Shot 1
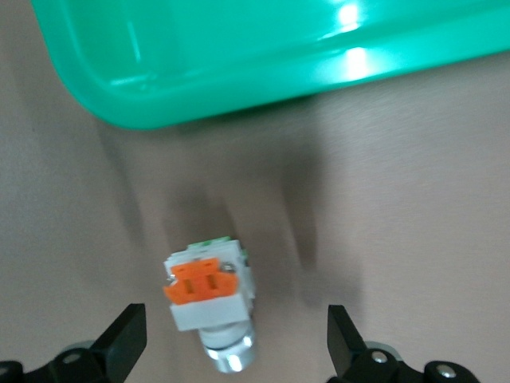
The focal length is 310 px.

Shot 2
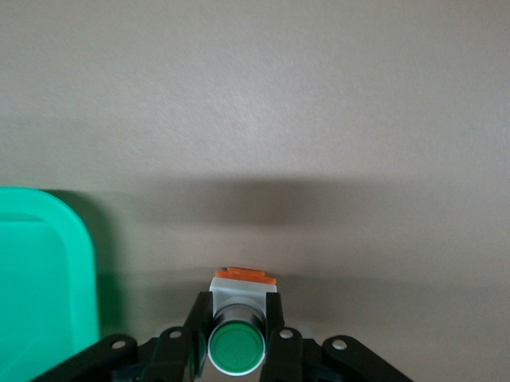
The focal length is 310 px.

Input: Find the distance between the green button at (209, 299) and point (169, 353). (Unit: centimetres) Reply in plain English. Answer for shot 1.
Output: Looks like 8.1 centimeters.
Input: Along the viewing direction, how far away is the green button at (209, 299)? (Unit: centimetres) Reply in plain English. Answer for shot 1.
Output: The camera is 13.7 centimeters from the green button at (209, 299).
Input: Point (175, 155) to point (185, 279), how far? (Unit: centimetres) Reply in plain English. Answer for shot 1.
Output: About 6.1 centimeters.
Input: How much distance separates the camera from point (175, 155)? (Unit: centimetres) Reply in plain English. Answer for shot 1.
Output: Estimated at 15.6 centimeters.
